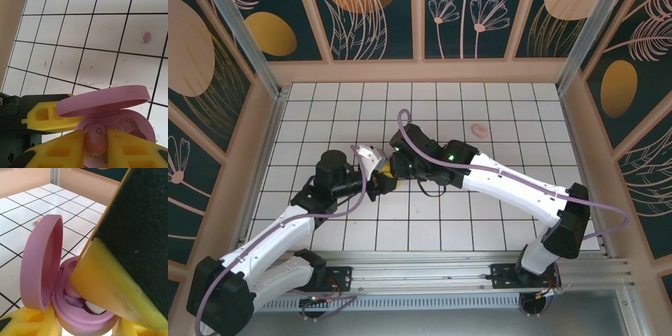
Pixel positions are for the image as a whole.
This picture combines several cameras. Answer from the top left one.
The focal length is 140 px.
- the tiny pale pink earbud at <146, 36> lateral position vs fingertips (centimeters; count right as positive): 11.6
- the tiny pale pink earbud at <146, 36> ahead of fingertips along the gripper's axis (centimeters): 25.4
